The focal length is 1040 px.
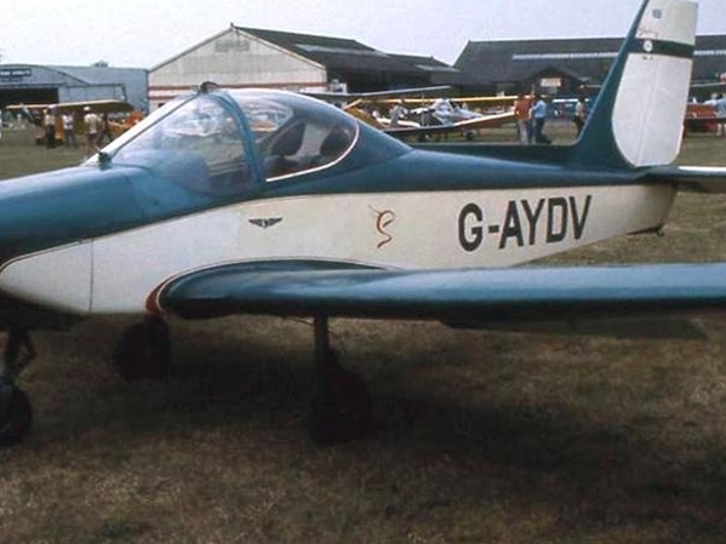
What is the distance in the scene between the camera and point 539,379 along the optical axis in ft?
18.5

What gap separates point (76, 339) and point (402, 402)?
100 inches

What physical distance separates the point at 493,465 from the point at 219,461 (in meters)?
1.18

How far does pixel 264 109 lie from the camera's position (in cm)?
531

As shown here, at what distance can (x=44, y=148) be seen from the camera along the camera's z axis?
35327 mm

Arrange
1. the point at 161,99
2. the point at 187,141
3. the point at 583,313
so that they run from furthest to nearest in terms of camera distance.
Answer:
the point at 161,99 → the point at 187,141 → the point at 583,313

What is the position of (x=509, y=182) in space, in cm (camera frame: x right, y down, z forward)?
(85, -52, 599)

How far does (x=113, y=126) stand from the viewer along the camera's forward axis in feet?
118

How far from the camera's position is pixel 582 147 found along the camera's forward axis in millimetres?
6721

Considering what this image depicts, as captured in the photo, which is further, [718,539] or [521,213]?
[521,213]

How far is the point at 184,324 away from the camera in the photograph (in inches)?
285

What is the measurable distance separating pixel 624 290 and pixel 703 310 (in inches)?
11.6

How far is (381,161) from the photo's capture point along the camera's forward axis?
555 cm

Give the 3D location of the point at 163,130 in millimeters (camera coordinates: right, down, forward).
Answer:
(-1006, -717, 5294)

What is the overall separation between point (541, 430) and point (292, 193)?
1.66 m

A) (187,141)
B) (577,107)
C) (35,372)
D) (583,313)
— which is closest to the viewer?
(583,313)

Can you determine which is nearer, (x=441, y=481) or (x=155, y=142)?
(x=441, y=481)

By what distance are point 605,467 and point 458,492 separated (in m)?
0.66

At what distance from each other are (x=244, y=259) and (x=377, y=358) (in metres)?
1.53

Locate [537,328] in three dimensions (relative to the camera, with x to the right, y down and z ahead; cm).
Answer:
(69, 22, 408)

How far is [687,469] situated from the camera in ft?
13.8

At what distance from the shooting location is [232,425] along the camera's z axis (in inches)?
199

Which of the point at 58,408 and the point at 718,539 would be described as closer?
the point at 718,539
